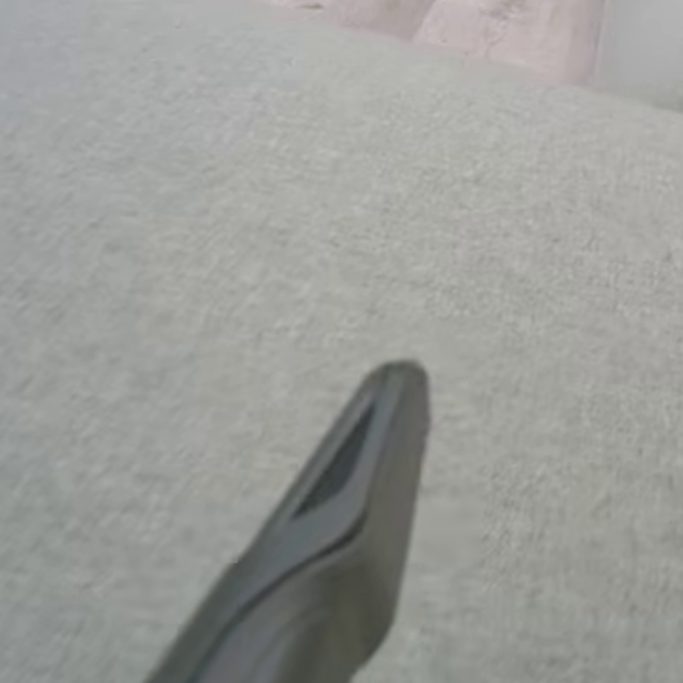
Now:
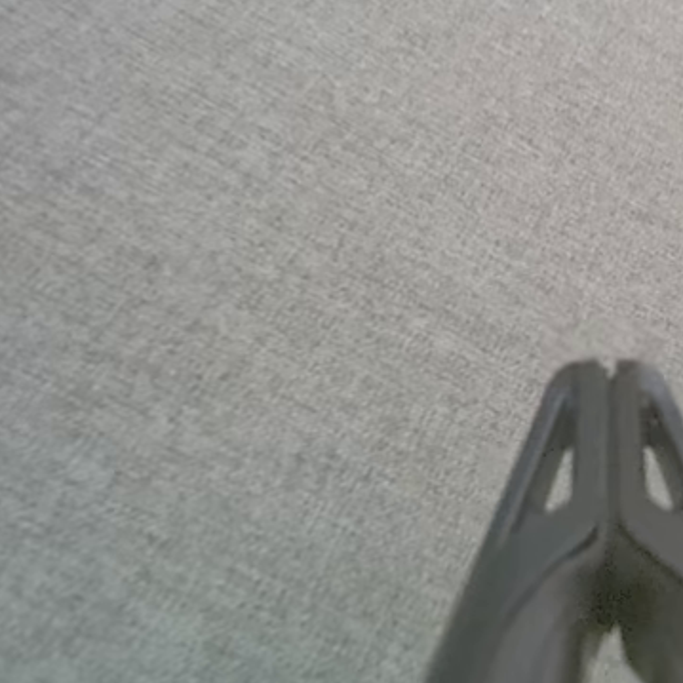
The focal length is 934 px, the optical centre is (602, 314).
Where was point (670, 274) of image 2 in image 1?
[465, 550]
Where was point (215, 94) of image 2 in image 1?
out of view
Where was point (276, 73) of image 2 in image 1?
out of view
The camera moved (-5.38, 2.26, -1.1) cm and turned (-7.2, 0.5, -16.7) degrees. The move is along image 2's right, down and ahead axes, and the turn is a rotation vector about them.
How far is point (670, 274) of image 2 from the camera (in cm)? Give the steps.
Match in image 1: (465, 550)
Lens distortion: small
With the camera's turn undone = (465, 550) rotated by (7.2, -0.5, 16.7) degrees = (416, 381)
Parallax in x = 416 - 670 = -254 px
Pixels from centre = 416 - 602 = -186 px
Depth = (focal length · move right - pixels from centre · move ahead) / parallax = (934 · (-5.38) - (-186) · (-1.1)) / (-254) = (-5024.92 - 204.6) / (-254) = -5229.52 / (-254) = 20.6 cm
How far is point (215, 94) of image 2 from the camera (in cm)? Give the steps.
Match in image 1: out of view, so can't triangulate
Estimated depth ≈ 17.6 cm
